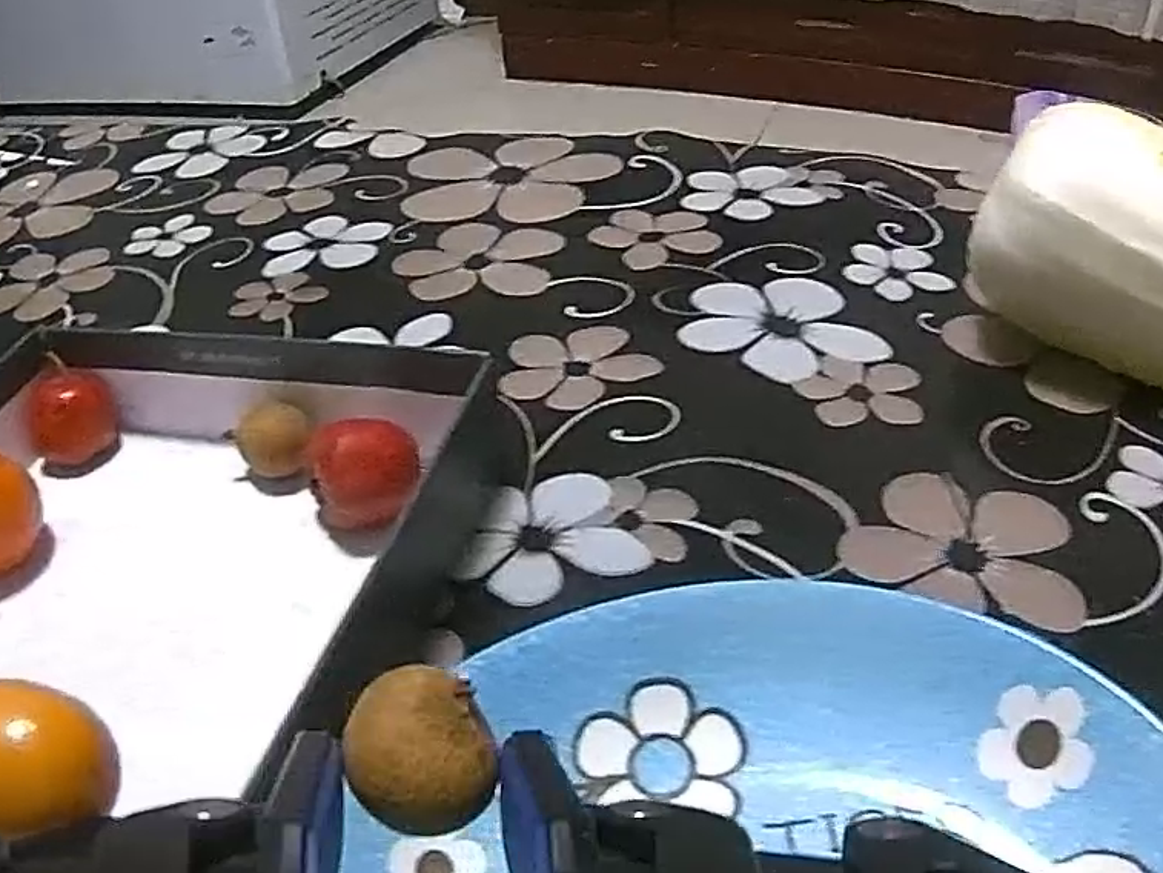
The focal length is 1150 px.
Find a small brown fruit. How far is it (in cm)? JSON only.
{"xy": [415, 740], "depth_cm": 14.0}
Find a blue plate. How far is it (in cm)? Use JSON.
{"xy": [791, 712], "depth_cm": 24.8}
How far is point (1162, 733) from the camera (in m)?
0.197
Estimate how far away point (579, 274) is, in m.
0.449
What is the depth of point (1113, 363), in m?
0.336
